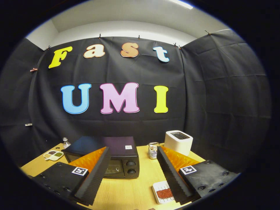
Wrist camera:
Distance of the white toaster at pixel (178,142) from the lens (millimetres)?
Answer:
434 millimetres.
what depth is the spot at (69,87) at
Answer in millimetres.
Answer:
701 millimetres.
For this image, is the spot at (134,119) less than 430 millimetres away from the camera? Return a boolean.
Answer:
False
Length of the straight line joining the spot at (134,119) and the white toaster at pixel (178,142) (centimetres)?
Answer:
49.6 centimetres.
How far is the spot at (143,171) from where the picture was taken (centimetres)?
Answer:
38.2 centimetres.
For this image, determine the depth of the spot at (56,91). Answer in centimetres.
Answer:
65.5 centimetres.
